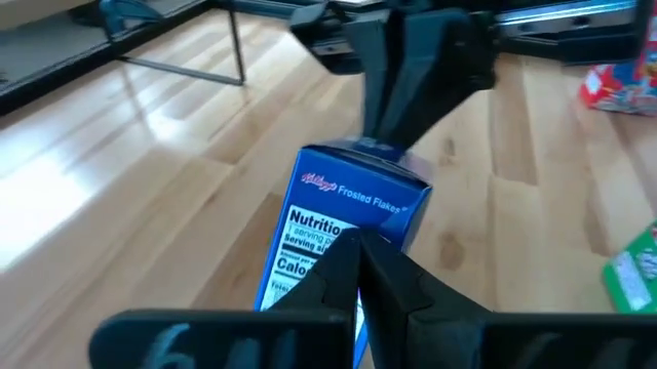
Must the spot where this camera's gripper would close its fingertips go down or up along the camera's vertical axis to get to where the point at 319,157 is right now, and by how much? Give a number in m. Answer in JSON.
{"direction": "up", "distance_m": 0.028}

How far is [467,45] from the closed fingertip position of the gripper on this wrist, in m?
0.111

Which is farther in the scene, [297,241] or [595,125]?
[595,125]

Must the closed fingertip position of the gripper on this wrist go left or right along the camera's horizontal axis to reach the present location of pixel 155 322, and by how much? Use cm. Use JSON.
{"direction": "left", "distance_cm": 2.8}

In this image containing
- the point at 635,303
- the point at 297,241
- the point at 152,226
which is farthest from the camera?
the point at 152,226

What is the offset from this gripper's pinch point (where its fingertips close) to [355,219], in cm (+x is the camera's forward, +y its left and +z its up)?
(-0.6, 0.2, 0.9)

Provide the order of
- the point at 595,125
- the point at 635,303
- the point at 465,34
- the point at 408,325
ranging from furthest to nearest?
the point at 595,125
the point at 635,303
the point at 465,34
the point at 408,325

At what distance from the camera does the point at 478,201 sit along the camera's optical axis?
10.74 inches

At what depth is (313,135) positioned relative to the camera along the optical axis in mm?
328

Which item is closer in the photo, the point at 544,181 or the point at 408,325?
the point at 408,325

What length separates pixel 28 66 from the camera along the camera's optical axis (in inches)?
15.65

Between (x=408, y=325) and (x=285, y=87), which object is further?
(x=285, y=87)

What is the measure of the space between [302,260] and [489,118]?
1.054 feet

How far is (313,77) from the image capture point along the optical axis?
409mm

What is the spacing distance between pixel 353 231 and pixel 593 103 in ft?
1.355

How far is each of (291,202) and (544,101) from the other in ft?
1.293

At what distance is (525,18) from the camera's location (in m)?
0.145

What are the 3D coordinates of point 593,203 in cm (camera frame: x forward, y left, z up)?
(27.4, -21.9, -1.3)

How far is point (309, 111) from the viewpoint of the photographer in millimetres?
357

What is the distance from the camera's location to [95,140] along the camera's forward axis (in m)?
0.314

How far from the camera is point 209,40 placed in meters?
0.479

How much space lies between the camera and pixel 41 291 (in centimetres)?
20.9

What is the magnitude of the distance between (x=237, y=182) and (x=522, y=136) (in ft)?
0.925

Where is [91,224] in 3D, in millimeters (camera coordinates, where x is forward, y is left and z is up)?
(246, 179, -28)

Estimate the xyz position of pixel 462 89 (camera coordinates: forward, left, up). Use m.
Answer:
(0.175, -0.070, 0.052)

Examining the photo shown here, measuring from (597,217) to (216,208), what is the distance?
30.4 centimetres

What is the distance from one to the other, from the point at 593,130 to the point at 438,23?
1.001ft
